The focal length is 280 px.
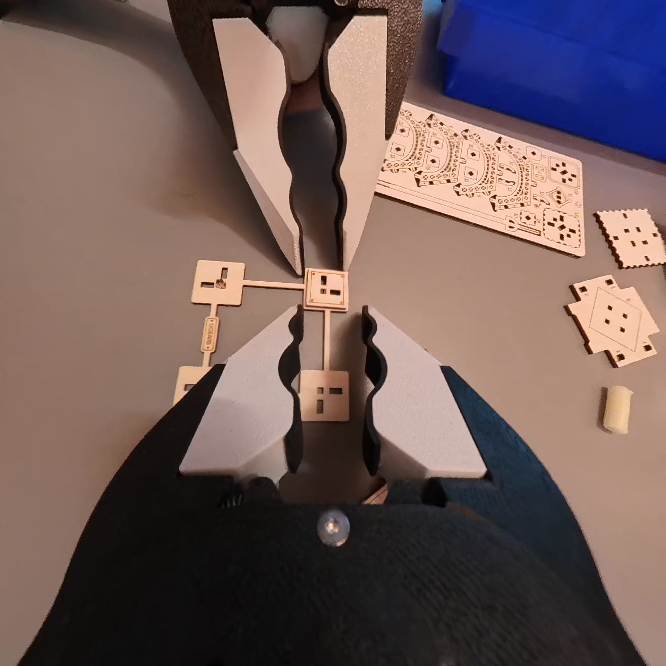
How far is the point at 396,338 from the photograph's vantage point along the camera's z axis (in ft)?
0.348

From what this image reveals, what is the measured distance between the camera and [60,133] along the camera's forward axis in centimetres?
16.8

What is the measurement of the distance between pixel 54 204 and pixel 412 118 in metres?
0.237

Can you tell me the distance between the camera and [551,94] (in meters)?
0.207

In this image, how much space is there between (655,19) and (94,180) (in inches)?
13.25

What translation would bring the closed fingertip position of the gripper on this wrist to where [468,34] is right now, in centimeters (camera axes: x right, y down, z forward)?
(8.9, -18.3, 3.2)

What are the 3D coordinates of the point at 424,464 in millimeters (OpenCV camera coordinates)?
(21, 30, 64)

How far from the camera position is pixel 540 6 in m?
0.166

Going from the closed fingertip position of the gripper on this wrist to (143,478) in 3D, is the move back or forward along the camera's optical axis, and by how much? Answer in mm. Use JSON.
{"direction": "back", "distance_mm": 92}

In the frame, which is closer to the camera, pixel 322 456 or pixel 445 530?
pixel 445 530

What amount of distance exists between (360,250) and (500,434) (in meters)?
0.130

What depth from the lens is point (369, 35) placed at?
4.40 inches

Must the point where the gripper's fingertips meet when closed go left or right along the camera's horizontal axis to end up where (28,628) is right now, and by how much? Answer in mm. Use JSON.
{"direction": "left", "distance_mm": 115}

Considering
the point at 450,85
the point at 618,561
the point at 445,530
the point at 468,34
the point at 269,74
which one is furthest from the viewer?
the point at 450,85

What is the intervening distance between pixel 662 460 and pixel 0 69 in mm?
462

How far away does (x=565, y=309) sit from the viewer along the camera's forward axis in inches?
7.13

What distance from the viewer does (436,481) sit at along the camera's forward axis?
2.44 inches

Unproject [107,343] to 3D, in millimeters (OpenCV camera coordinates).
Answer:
(-112, 5, 138)

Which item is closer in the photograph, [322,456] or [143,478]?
[143,478]

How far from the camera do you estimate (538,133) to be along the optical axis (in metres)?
0.227

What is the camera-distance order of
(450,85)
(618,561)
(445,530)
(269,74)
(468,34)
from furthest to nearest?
(450,85) → (468,34) → (618,561) → (269,74) → (445,530)

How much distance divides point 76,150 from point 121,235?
0.066 m

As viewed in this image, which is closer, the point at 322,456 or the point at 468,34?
the point at 322,456

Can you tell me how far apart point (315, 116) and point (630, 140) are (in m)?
0.254

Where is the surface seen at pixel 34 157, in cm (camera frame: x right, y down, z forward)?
(-17.2, -10.1, 16.1)

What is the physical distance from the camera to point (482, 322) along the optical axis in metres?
0.170

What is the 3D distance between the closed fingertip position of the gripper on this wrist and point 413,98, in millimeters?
193
